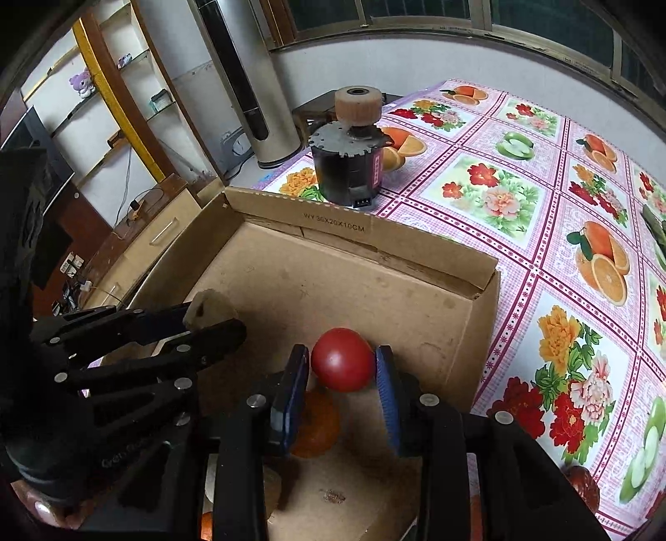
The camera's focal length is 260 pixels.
Looking through the camera, the surface at (260, 93) is about 1.3 metres away.
The surface at (223, 109) lies at a distance from the surface at (498, 109) of about 1.9 metres.
Straight-line distance, the surface at (454, 356) to the surface at (304, 98): 2.0 metres.
Measured from the camera, the surface at (498, 109) is 0.3 metres away.
